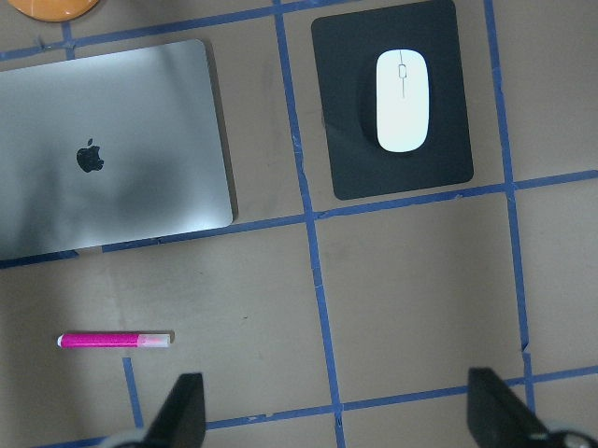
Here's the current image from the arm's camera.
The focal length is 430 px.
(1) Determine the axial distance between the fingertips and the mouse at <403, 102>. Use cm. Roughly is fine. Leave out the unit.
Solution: 33
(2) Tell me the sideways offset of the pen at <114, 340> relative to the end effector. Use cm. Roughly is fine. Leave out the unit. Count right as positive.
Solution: -24
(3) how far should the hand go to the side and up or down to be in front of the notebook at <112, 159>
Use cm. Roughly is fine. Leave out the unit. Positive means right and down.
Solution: (-23, -10)
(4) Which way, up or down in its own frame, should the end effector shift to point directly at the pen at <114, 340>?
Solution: down
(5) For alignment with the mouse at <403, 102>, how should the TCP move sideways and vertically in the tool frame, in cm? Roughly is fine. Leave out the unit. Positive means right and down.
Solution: (10, -16)
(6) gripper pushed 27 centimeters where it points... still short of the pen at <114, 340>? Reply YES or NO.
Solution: YES
